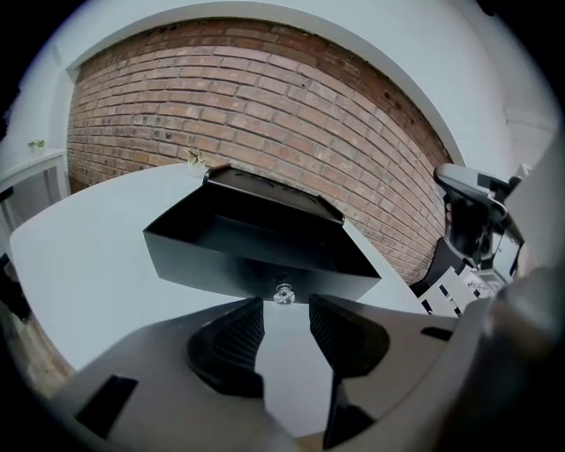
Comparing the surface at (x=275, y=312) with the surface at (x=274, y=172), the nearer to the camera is the surface at (x=275, y=312).
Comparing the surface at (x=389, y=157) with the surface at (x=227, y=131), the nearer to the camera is the surface at (x=227, y=131).
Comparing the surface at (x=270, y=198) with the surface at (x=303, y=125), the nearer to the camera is the surface at (x=270, y=198).
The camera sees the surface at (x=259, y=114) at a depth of 15.6 inches.
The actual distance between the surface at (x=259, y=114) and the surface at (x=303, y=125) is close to 6.5 inches.
